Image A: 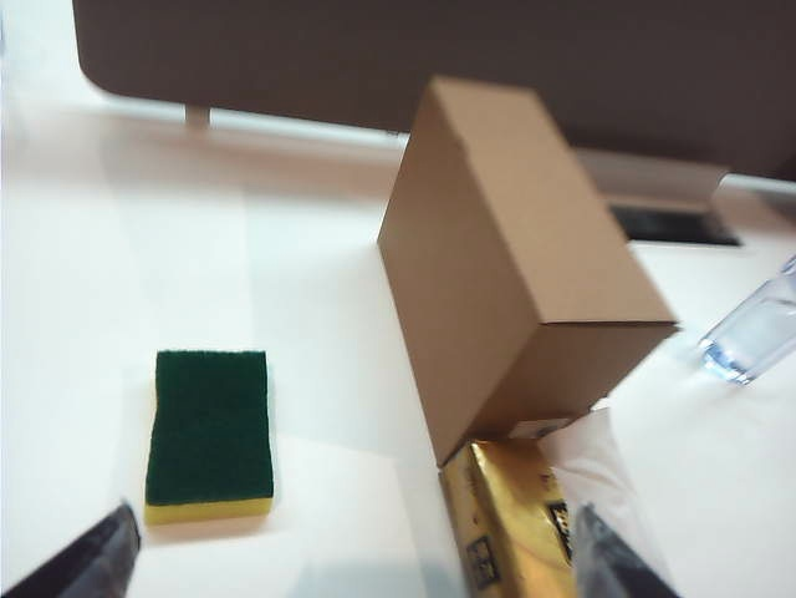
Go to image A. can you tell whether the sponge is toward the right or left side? left
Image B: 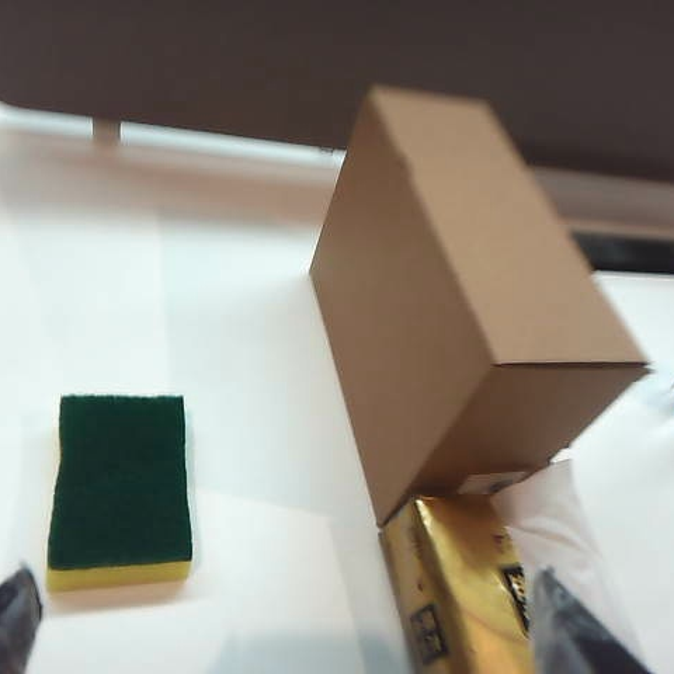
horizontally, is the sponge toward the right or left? left
